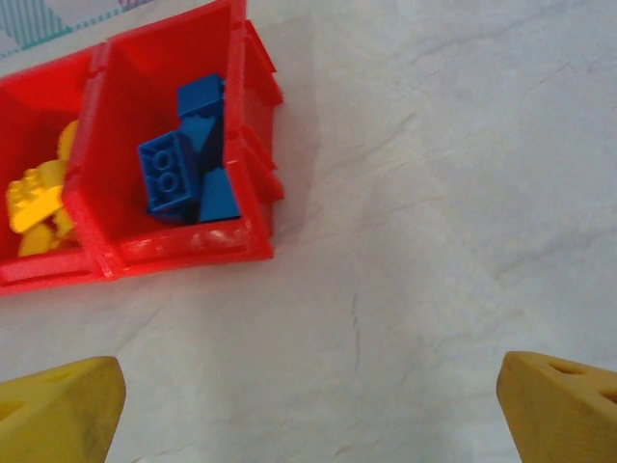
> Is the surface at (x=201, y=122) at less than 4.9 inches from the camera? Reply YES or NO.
NO.
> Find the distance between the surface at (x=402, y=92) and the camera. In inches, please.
Approximately 11.1 inches.
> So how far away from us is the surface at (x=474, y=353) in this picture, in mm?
Close to 205 millimeters.
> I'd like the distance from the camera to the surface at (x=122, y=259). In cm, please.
That's 25.4 centimeters.
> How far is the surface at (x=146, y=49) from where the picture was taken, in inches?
Roughly 11.4 inches from the viewpoint.
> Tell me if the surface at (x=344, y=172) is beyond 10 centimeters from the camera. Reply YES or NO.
YES.
